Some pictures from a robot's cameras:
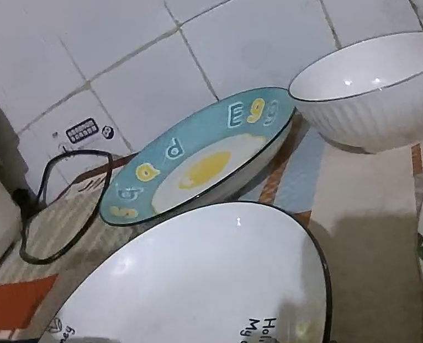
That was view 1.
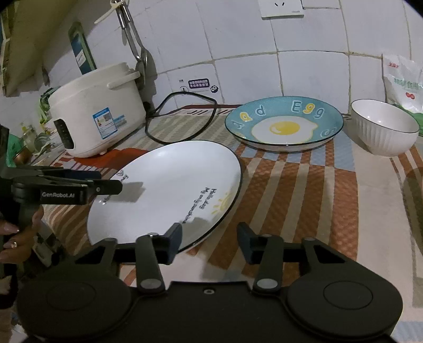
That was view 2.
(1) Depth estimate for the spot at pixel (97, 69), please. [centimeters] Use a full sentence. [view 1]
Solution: The z-distance from the camera to the spot at pixel (97, 69) is 50.7 centimeters.
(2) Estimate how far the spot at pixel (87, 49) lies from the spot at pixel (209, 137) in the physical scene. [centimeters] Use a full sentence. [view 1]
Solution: The distance of the spot at pixel (209, 137) from the spot at pixel (87, 49) is about 20.7 centimeters.
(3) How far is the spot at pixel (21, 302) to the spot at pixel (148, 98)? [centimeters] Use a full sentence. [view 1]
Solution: Going straight from the spot at pixel (21, 302) to the spot at pixel (148, 98) covers 28.1 centimeters.
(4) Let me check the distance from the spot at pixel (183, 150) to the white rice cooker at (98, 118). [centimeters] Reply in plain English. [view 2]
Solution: Straight-line distance, the spot at pixel (183, 150) to the white rice cooker at (98, 118): 26.4 centimeters.
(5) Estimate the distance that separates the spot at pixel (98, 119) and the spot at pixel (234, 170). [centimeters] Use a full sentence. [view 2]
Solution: The segment joining the spot at pixel (98, 119) and the spot at pixel (234, 170) has a length of 36.3 centimeters.
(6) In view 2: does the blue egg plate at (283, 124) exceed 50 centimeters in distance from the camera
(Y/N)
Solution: N.
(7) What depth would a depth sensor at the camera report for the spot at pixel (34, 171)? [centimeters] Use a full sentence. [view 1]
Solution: The camera sees the spot at pixel (34, 171) at a depth of 65.8 centimeters.
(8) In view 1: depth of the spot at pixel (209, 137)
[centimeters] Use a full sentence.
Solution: From where the picture was taken, the spot at pixel (209, 137) is about 43.6 centimeters away.
